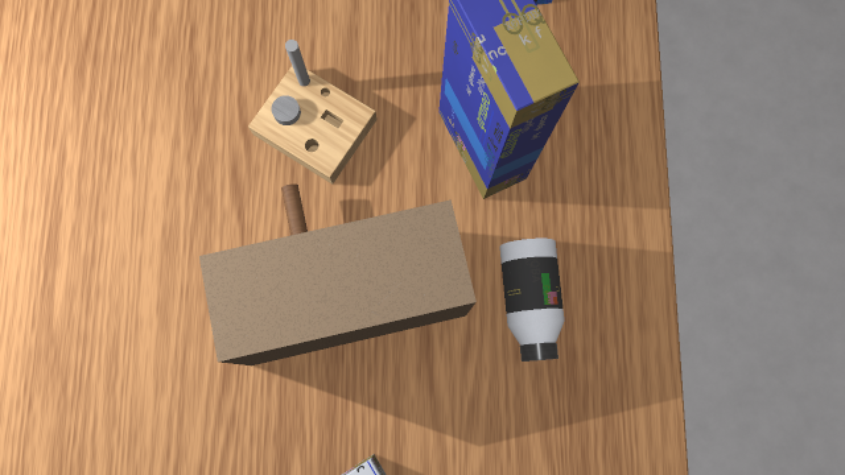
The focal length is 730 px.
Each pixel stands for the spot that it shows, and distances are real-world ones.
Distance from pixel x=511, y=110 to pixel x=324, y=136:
23.2 centimeters
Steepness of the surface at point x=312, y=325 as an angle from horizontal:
0 deg
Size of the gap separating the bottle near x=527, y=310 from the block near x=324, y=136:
15.3 centimeters
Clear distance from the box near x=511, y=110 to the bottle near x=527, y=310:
4.7 centimeters
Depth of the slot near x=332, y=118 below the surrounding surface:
1.3 centimeters
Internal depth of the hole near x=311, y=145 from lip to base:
1.9 centimeters
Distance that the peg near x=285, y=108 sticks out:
1.0 centimeters
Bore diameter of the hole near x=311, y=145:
1.2 centimeters
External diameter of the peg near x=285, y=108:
2.4 centimeters
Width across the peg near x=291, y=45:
1.0 centimeters
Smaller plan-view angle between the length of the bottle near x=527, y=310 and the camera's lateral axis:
86 deg
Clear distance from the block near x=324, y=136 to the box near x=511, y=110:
5.6 centimeters
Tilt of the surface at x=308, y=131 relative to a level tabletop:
0 deg
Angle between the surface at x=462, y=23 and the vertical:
1 deg
